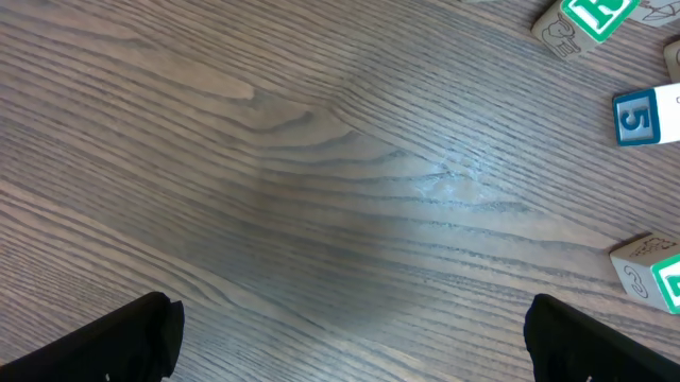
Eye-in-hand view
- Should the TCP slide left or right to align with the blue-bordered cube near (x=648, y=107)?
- right
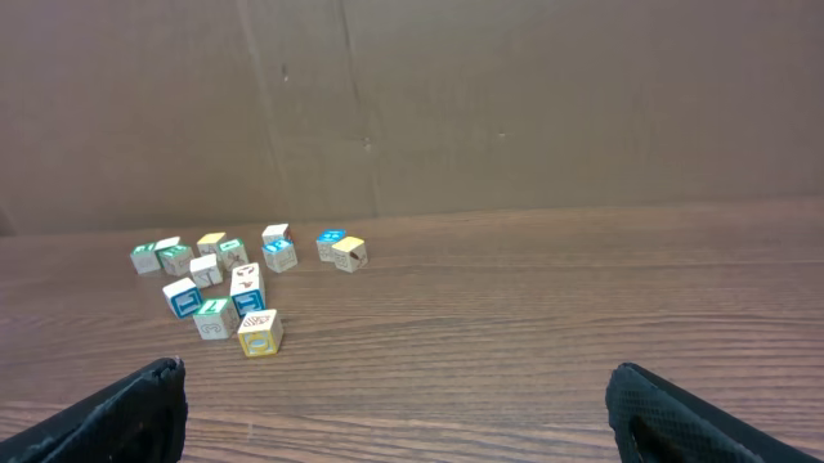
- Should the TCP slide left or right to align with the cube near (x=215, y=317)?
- left
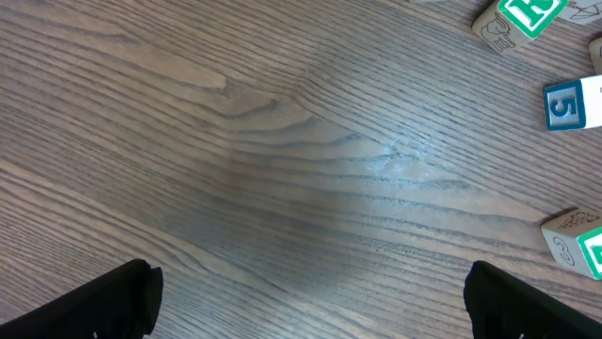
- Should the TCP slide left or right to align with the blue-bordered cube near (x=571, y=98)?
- right
